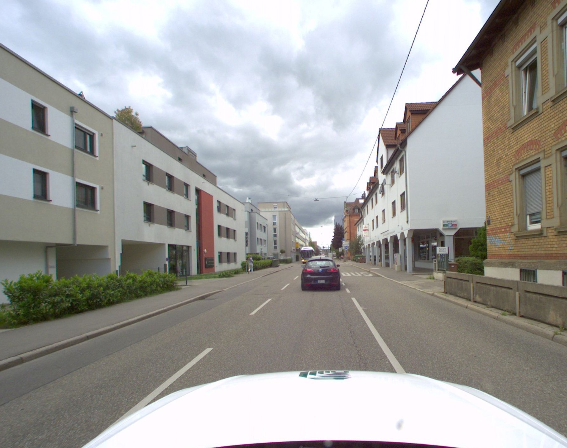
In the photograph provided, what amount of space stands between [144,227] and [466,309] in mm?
20031

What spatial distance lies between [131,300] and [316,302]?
6.82 metres

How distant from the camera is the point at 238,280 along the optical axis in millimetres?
20672

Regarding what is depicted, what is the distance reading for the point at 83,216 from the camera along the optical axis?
55.0 ft

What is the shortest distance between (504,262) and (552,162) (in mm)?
3365

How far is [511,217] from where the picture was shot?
9.05m

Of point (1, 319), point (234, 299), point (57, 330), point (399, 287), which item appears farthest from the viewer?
point (399, 287)

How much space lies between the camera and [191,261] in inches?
1127

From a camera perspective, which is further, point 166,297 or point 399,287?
point 399,287

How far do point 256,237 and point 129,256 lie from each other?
1247 inches

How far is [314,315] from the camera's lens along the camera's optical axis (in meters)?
7.38

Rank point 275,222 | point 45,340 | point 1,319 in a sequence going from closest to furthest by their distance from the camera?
point 45,340 → point 1,319 → point 275,222

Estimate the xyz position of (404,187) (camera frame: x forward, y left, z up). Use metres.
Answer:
(22.27, -9.08, 2.66)

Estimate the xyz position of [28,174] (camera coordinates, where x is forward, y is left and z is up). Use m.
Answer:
(14.14, 10.26, 1.87)

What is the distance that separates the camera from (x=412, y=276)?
712 inches

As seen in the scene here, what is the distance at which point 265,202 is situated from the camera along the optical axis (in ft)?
242

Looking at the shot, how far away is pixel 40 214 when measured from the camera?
1446 cm

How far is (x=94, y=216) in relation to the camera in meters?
17.5

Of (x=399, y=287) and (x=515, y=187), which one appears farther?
(x=399, y=287)

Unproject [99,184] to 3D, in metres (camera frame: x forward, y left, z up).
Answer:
(18.20, 9.75, 2.00)

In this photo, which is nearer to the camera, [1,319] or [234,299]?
[1,319]

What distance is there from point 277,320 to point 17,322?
244 inches

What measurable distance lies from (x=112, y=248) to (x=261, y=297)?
11.2 meters
